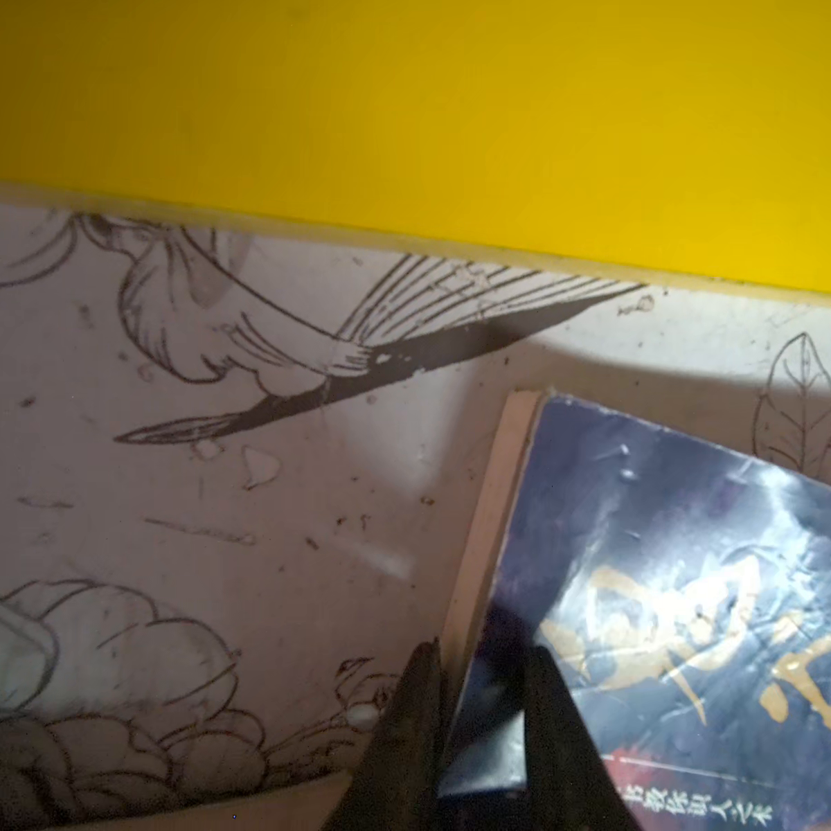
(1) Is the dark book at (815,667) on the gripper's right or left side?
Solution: right
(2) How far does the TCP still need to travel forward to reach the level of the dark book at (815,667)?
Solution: around 0.010 metres
